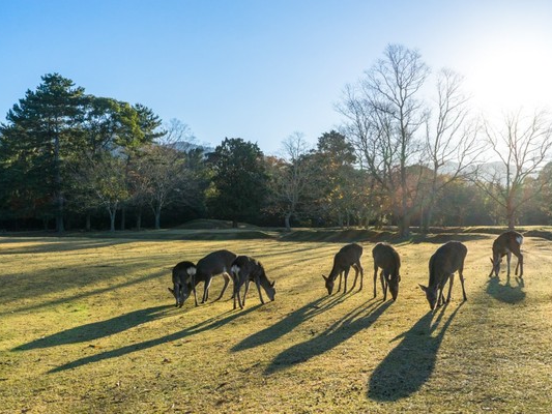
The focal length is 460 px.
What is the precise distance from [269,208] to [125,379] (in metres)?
54.9

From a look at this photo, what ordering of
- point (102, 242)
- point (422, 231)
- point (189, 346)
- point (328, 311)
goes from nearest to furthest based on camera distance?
point (189, 346) < point (328, 311) < point (102, 242) < point (422, 231)

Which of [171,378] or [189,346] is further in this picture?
[189,346]

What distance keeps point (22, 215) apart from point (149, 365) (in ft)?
210

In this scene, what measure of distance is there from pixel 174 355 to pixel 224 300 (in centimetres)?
559

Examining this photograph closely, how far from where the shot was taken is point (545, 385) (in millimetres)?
5473

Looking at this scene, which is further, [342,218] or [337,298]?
[342,218]

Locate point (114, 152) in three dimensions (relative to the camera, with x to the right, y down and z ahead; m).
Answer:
(-22.49, -7.58, 65.16)

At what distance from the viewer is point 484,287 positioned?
41.7ft

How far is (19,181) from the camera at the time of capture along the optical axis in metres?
59.9

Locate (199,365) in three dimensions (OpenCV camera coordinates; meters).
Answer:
(-1.23, 2.56, 7.49)

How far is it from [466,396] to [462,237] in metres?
33.2

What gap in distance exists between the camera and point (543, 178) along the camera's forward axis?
51605 millimetres

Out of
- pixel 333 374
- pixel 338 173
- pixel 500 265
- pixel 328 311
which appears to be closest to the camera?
pixel 333 374

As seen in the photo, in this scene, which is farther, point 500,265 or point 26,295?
point 500,265

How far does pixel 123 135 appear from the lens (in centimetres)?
6415

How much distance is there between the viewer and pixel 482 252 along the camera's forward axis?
78.8 feet

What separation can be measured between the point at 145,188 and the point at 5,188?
19402 mm

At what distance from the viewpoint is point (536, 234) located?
38.8 m

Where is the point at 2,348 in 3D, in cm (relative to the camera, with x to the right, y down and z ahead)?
(-543, 281, 936)

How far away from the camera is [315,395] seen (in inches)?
227

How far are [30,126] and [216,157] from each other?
24818mm

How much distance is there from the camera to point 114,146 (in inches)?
2522
